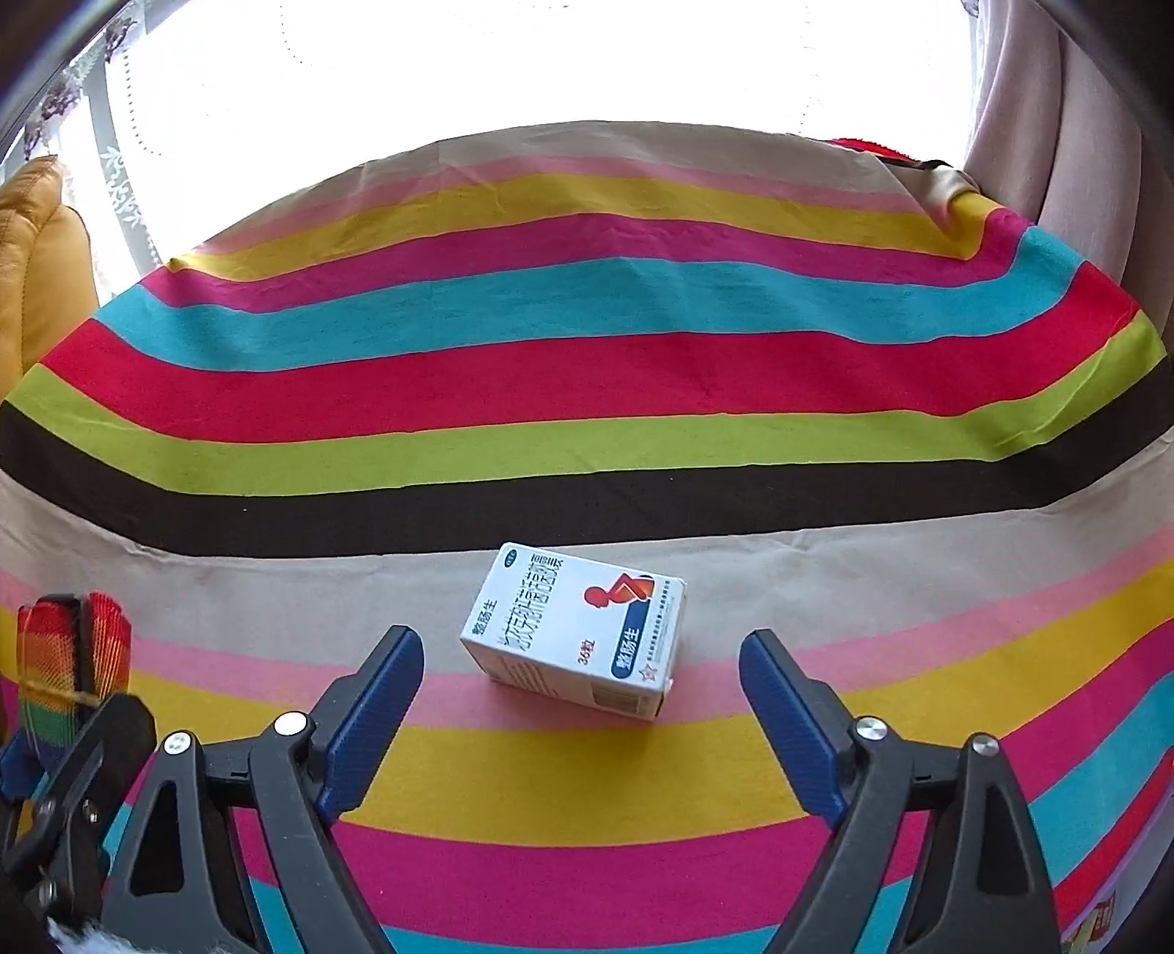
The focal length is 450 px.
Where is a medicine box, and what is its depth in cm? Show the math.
Location: (580, 632)
Opposite edges: (471, 607), (676, 652)
Size in pixels = sqrt((676 - 471)^2 + (652 - 607)^2) = 210 px
Physical size ≈ 6.7 cm
Distance = focal length * physical size / size in pixels = 450 * 6.7 / 210 = 14.4 cm
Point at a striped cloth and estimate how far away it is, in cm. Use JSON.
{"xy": [588, 382], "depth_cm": 26.7}
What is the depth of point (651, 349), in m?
0.275
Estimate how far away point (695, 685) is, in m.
0.158
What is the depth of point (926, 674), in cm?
14.4
